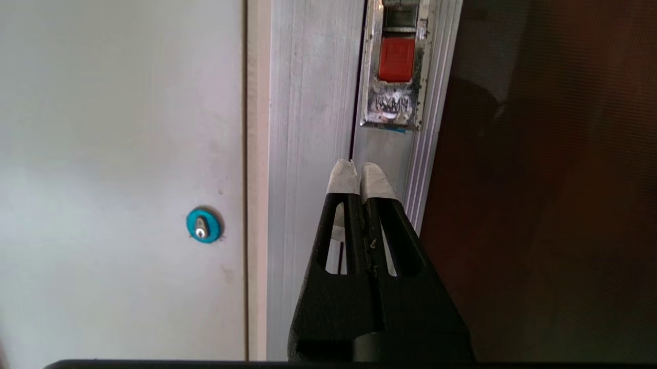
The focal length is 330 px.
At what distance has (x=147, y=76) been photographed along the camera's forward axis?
392 mm

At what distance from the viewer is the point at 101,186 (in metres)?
0.455

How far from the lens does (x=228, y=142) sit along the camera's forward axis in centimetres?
39.0

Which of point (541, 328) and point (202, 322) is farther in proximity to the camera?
point (202, 322)

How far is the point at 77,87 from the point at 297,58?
12.35 inches

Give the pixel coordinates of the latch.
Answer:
(396, 59)

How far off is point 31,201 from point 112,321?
0.721ft

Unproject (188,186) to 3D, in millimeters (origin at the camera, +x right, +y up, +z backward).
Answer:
(-181, -2, -421)

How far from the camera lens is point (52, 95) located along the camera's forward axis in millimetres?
432

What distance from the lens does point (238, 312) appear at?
1.503 feet

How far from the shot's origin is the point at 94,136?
0.435 meters

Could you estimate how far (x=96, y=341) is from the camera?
1.778ft

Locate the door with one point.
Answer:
[544, 195]

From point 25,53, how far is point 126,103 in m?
0.155

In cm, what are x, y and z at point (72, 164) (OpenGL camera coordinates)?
(-35.9, 2.9, -45.6)

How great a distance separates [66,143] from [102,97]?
9.6 cm

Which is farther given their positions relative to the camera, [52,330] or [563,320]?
[52,330]

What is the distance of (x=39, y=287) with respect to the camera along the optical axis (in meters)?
0.538
